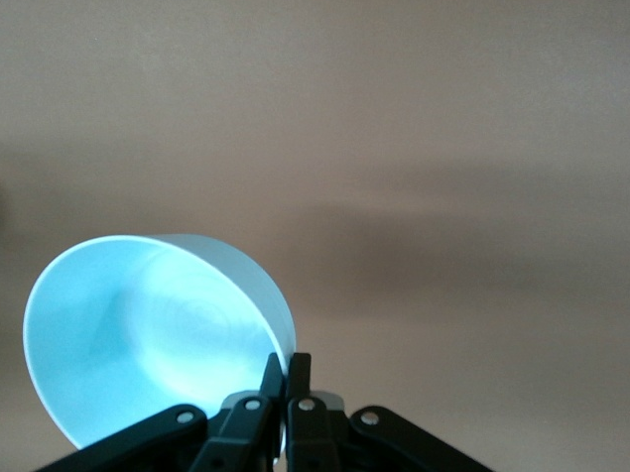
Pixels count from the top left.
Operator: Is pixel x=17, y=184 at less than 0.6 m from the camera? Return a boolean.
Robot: True
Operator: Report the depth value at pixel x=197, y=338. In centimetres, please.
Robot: 19.4 cm
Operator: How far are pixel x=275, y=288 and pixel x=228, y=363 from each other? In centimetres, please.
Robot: 5.5 cm
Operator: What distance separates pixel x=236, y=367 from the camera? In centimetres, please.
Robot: 19.5 cm
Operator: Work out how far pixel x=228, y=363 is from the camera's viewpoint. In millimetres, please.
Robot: 195 mm
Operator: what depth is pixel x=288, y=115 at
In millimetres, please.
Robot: 364 mm
